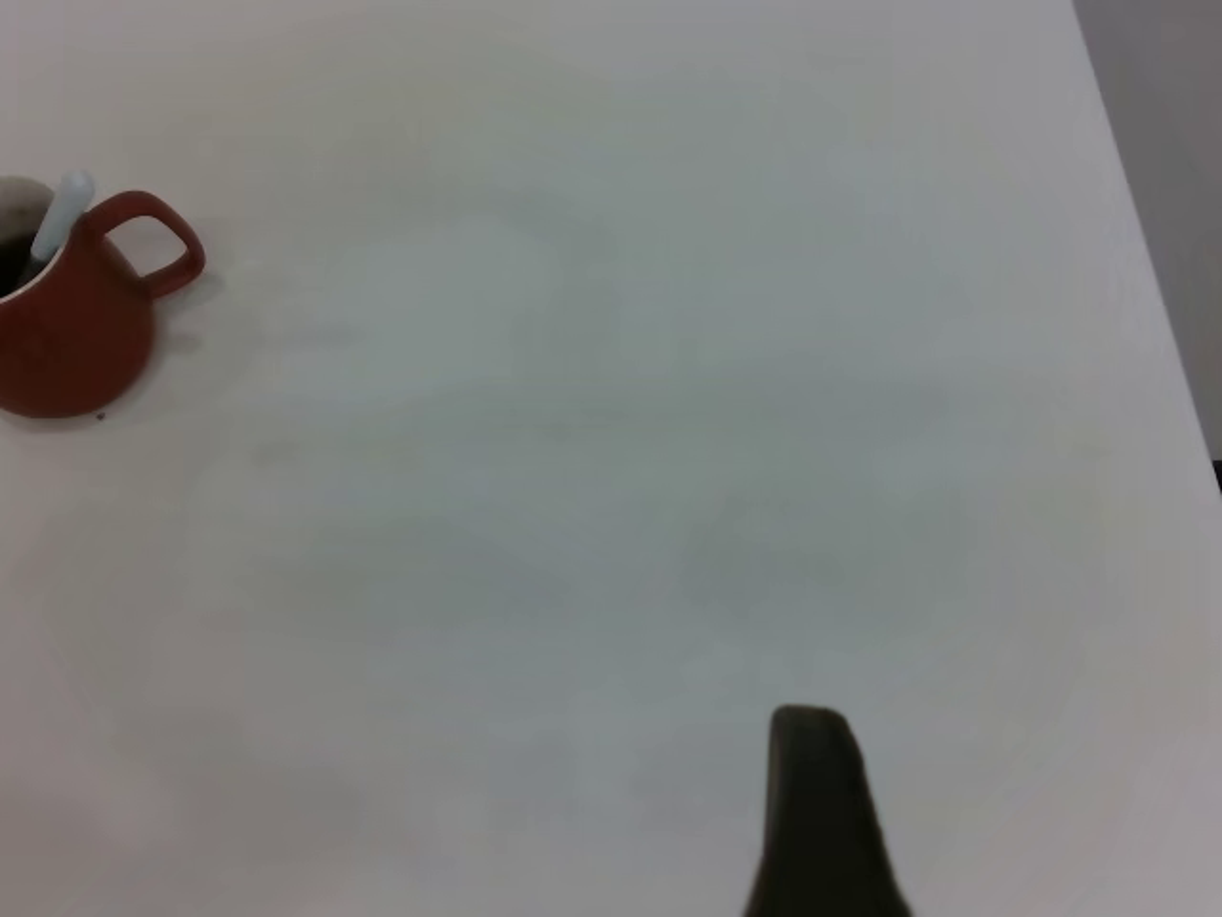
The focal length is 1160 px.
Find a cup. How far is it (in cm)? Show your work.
Location: (77, 325)
Endpoints: (32, 417), (149, 194)
Size in the image = sqrt((149 - 32)**2 + (417 - 194)**2) = 252 px
Actual size ~ 12.1 cm
Depth = focal length * actual size / size in the image = 1160 * 12.1 / 252 = 55.7 cm
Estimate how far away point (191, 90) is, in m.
0.68
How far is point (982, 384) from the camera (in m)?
0.56
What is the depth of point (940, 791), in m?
0.47
